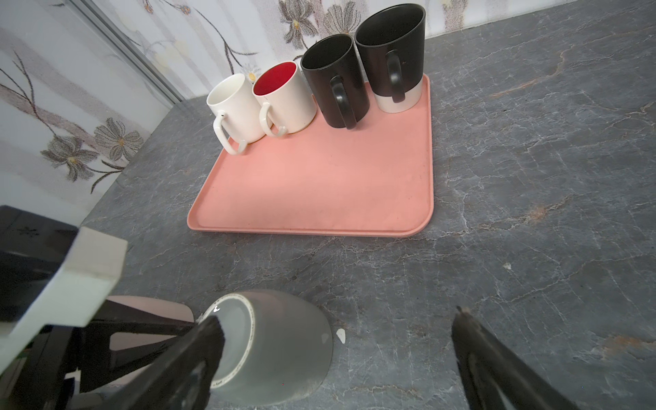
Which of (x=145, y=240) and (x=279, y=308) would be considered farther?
(x=145, y=240)

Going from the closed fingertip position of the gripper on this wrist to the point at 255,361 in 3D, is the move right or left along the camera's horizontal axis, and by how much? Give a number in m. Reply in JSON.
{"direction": "left", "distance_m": 0.051}

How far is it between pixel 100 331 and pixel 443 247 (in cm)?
28.0

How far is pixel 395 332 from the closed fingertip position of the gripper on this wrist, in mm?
144

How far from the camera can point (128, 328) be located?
0.536 feet

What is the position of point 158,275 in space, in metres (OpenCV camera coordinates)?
(-0.276, 0.114, 0.357)

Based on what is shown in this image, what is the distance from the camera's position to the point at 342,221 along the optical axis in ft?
0.945

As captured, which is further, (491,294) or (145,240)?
(145,240)

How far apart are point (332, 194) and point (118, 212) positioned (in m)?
0.511

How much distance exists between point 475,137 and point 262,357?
0.306m

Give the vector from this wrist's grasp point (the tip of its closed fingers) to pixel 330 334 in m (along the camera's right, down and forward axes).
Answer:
(-0.005, 0.074, 0.130)

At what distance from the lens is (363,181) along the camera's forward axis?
307 millimetres

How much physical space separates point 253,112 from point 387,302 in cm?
35.7

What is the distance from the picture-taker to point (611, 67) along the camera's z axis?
26.9 centimetres

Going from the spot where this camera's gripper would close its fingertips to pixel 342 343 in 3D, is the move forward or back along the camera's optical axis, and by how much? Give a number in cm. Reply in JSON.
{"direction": "forward", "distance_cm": 12.7}

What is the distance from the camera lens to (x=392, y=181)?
0.290 meters

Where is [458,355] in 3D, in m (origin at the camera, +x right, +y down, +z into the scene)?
(0.050, 0.062, 0.096)

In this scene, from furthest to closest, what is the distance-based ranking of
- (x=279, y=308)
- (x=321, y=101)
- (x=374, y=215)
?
(x=321, y=101)
(x=374, y=215)
(x=279, y=308)

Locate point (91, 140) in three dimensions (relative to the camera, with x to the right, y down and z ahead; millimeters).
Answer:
(-627, -135, 589)

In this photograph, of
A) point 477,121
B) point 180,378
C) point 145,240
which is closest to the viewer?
point 180,378

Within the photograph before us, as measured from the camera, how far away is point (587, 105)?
0.840 ft

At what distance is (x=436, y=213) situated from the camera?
254mm

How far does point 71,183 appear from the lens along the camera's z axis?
560mm

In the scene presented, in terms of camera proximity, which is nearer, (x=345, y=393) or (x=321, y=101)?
(x=345, y=393)

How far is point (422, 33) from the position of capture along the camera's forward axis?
0.906 feet

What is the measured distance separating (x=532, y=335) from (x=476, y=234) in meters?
0.084

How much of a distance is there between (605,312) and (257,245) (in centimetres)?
34.2
